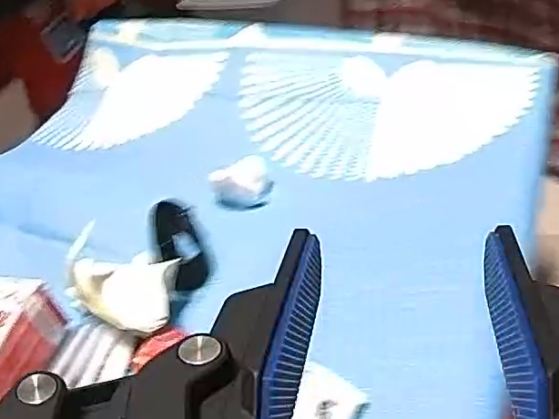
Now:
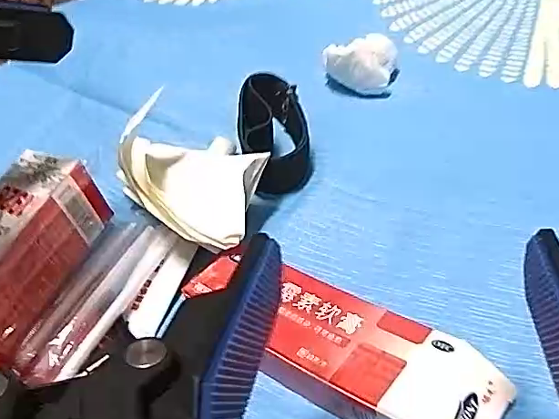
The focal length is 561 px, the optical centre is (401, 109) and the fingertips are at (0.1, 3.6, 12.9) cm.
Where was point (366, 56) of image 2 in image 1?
[241, 177]
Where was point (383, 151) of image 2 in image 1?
[263, 248]
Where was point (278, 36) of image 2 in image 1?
[172, 168]
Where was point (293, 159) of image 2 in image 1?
[197, 262]
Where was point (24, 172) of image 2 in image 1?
out of view
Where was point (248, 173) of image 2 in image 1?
[165, 275]
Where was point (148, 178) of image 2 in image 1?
[92, 290]
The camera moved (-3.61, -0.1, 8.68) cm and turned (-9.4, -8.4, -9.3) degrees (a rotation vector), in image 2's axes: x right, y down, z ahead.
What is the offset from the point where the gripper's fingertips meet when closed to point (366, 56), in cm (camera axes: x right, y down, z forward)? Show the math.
In image 1: (241, 177)
Lens distortion: too large to triangulate
Estimated depth ≈ 30.6 cm
Right of the camera = (x − centre x) × depth ÷ focal length = (366 − 401) × 30.6 ÷ 561 = -1.9 cm
Down from the camera = (y − centre y) × depth ÷ focal length = (56 − 109) × 30.6 ÷ 561 = -2.9 cm
From the fingertips = (right, down, depth) − fingertips = (-1.9, -2.9, 30.6) − (0.1, 3.6, 12.9) = (-2.0, -6.5, 17.7) cm
Between the fingers? no
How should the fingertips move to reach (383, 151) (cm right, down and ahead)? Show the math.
In image 1: (263, 248)
Lens distortion: too large to triangulate
Estimated depth ≈ 28.0 cm
Right of the camera = (x − centre x) × depth ÷ focal length = (383 − 401) × 28.0 ÷ 561 = -0.9 cm
Down from the camera = (y − centre y) × depth ÷ focal length = (151 − 109) × 28.0 ÷ 561 = 2.1 cm
From the fingertips = (right, down, depth) − fingertips = (-0.9, 2.1, 28.0) − (0.1, 3.6, 12.9) = (-1.0, -1.5, 15.1) cm
Between the fingers? no
